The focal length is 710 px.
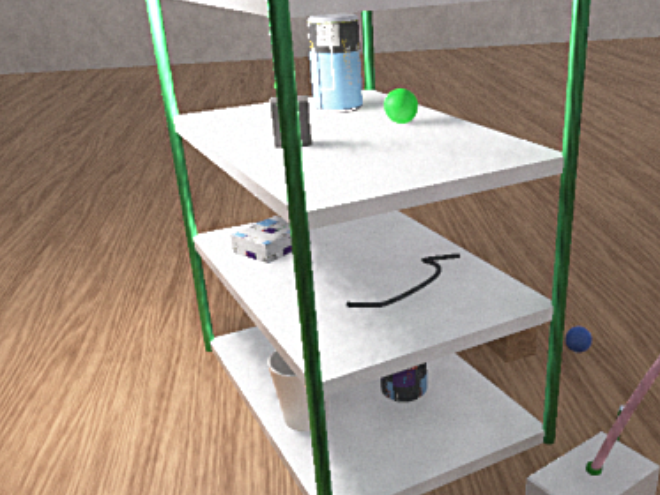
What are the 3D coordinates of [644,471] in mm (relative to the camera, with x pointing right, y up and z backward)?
(281, -200, -609)

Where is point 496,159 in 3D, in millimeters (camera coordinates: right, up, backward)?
(172, 91, -729)

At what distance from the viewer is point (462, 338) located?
0.752 m

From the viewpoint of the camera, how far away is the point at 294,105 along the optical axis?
0.578 metres

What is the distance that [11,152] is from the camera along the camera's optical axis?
2.382 metres

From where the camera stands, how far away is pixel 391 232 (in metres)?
1.034

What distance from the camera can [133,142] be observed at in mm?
2422

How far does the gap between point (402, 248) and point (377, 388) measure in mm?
197

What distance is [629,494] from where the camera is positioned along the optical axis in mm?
597

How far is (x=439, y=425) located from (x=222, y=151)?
43.0 cm

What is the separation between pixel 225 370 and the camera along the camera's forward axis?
3.531ft

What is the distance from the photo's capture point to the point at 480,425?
885 mm
